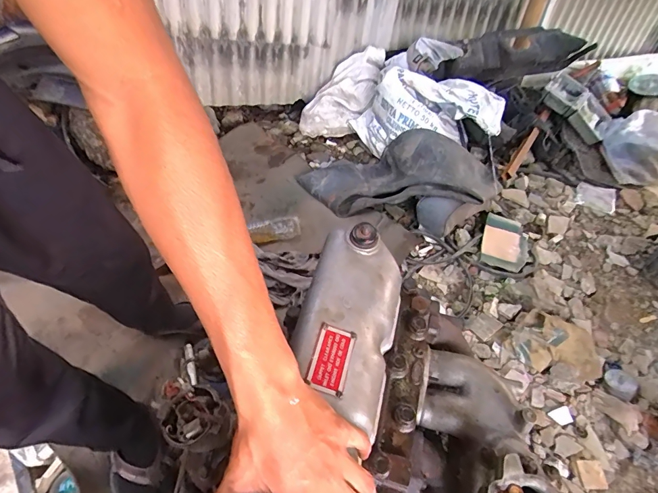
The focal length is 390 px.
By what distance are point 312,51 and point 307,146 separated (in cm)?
41.2

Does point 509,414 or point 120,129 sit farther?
point 509,414

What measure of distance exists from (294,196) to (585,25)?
1932 millimetres

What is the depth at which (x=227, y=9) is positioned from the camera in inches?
59.43

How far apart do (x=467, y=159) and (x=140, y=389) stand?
1.265m

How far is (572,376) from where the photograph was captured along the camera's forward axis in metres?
1.033

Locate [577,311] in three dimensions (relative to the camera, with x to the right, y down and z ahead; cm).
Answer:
(75.2, 19.8, 118.8)

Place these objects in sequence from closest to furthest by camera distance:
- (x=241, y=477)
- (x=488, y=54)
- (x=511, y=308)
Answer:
(x=241, y=477) → (x=511, y=308) → (x=488, y=54)

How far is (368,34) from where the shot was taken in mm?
1723

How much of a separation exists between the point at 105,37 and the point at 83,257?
51.1cm

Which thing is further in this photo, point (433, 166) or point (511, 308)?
point (433, 166)

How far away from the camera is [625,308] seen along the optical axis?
1242 millimetres

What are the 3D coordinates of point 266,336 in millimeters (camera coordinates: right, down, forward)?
(-47, 68, 296)

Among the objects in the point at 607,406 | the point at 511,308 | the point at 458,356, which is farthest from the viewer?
the point at 511,308

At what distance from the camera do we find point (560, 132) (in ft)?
5.763

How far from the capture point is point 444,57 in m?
1.693

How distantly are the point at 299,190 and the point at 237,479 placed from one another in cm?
125.7

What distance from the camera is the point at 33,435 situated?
1.987 ft

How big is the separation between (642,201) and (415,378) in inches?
61.63

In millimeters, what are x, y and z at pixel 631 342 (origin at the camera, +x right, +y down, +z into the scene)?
(892, 281, 1154)

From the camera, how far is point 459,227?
1.399 m

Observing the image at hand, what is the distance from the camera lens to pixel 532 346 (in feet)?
3.644

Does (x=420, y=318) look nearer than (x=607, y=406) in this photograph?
Yes
